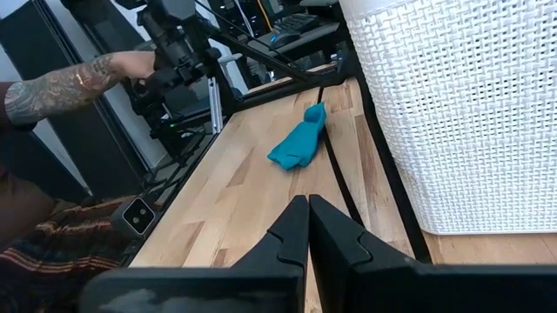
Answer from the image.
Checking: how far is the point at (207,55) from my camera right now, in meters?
0.685 m from the camera.
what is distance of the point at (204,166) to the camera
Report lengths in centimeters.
I'd say 55.2 cm.
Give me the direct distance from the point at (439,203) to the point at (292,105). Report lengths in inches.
Roughly 18.8 in.
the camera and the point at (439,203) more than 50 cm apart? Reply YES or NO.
NO
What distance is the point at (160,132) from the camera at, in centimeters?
Looks like 84.2 cm.
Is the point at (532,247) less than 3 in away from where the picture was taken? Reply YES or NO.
NO
